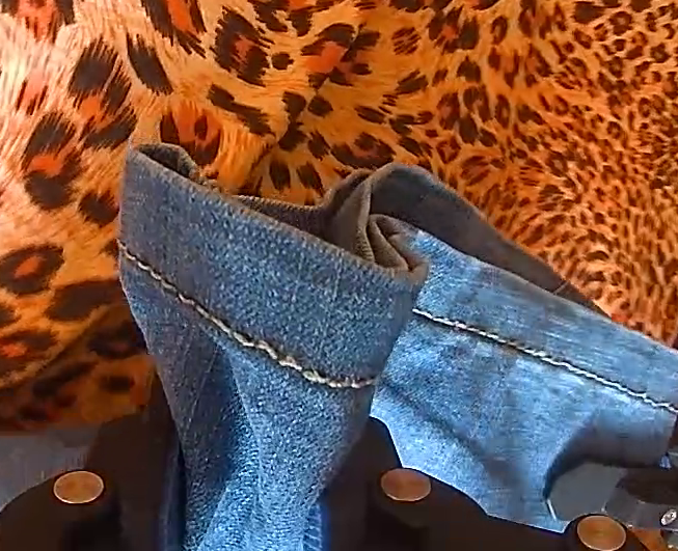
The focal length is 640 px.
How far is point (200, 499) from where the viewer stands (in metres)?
0.088

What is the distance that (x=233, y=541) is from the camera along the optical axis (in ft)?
0.301

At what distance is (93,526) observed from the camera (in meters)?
0.070

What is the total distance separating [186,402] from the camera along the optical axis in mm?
83

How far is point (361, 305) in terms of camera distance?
0.250ft

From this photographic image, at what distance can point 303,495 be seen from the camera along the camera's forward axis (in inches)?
3.42

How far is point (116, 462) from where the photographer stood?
0.267ft

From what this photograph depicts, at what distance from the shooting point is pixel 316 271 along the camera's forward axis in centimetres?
7.5

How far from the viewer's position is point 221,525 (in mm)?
90
